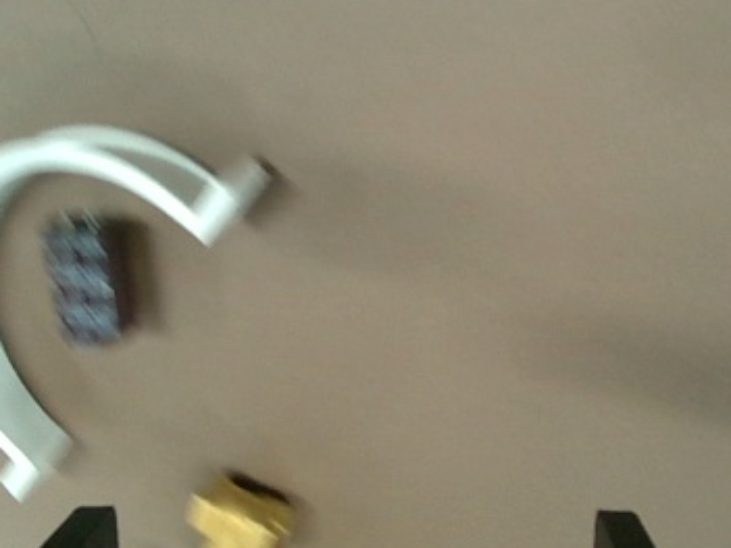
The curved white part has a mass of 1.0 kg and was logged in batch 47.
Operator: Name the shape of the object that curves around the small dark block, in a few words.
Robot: a white C-shaped arc
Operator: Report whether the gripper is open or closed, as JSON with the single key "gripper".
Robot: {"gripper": "open"}
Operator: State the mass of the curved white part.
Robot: 1.0 kg
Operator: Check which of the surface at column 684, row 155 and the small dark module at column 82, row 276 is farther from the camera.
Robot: The small dark module at column 82, row 276.
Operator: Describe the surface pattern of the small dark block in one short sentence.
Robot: It has a mottled pattern of pale grey-blue patches on a dark background.
